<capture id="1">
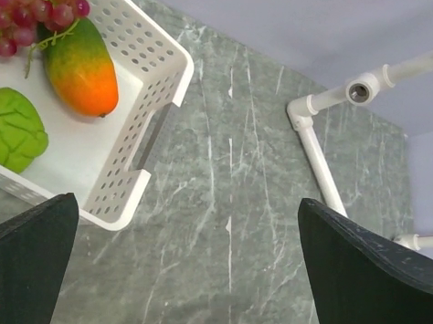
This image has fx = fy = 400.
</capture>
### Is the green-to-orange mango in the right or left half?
left

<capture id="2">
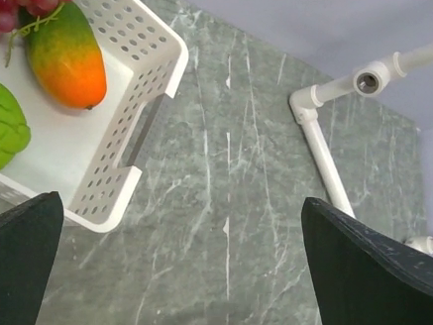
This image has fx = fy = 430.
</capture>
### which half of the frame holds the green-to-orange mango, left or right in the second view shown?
left

